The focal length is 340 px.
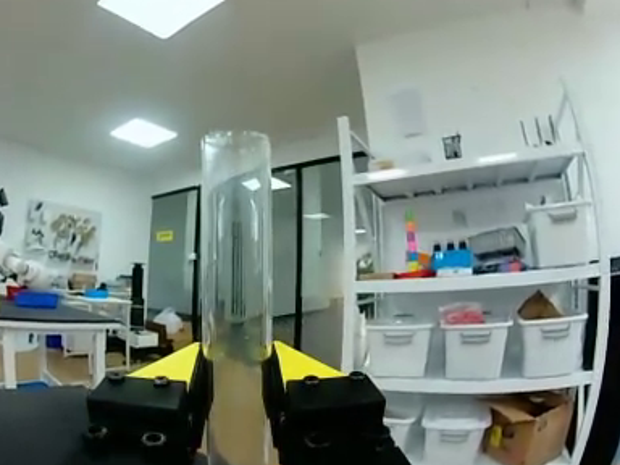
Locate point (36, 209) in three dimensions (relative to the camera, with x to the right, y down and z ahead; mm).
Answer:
(-3969, -325, 3830)

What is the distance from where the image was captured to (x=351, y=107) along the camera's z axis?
123.85 inches

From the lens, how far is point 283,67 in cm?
254.2

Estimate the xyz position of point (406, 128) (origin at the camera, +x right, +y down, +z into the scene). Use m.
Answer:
(0.589, -0.608, 1.924)

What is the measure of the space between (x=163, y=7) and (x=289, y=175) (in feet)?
8.221

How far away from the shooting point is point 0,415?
0.287 metres

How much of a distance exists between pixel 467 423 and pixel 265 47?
8.639ft

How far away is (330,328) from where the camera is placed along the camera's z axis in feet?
11.325

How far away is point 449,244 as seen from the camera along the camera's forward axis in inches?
67.04

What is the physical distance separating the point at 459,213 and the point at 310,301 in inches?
84.67

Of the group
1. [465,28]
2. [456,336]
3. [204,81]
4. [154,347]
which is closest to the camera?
[456,336]

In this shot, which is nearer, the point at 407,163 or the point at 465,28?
the point at 407,163

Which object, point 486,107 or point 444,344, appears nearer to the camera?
point 444,344

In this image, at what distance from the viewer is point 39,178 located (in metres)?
3.911

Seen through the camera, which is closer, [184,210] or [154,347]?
[154,347]

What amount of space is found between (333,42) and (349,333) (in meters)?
1.940

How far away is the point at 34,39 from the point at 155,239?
3.705m

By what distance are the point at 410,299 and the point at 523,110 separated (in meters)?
1.249

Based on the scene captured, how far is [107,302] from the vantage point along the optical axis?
2783 mm

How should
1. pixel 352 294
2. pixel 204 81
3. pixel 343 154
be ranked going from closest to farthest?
pixel 352 294 < pixel 343 154 < pixel 204 81

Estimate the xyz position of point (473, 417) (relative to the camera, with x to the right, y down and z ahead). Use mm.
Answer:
(736, 777, 1187)

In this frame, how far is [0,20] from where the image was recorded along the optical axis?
138.4 centimetres

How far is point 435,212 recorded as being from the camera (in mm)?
1822
